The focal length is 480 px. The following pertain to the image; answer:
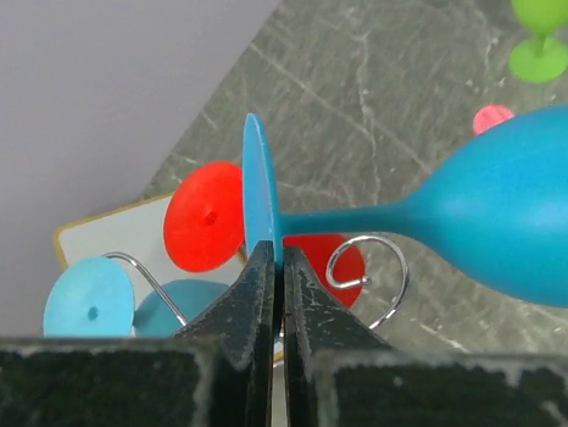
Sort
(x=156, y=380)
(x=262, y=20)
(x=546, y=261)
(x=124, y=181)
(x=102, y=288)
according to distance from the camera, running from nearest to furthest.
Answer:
(x=156, y=380) → (x=546, y=261) → (x=102, y=288) → (x=124, y=181) → (x=262, y=20)

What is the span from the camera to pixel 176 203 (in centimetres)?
32.6

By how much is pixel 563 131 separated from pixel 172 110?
2.274 feet

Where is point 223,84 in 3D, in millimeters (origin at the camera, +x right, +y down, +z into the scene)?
(-105, -224, 823)

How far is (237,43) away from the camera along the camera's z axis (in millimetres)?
819

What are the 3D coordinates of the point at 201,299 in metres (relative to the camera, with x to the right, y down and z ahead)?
(-0.069, 0.072, 0.405)

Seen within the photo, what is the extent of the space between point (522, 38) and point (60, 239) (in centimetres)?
68.8

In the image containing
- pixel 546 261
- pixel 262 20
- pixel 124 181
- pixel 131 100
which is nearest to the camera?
pixel 546 261

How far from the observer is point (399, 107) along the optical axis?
681 mm

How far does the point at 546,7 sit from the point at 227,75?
0.504m

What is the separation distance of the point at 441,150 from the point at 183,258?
0.441 meters

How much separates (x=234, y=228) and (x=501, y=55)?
541mm

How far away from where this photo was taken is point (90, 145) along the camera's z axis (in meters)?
0.685

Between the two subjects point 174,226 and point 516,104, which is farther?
point 516,104

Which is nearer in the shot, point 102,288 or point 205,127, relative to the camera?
point 102,288

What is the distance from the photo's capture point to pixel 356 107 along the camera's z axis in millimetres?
707

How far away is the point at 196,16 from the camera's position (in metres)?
0.727

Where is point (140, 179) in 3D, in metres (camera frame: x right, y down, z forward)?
(-0.236, -0.056, 0.785)

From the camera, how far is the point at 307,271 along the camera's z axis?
0.118 m

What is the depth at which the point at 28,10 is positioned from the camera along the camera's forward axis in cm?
53.9

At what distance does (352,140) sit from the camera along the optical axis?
688 mm

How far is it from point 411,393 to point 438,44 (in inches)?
29.50
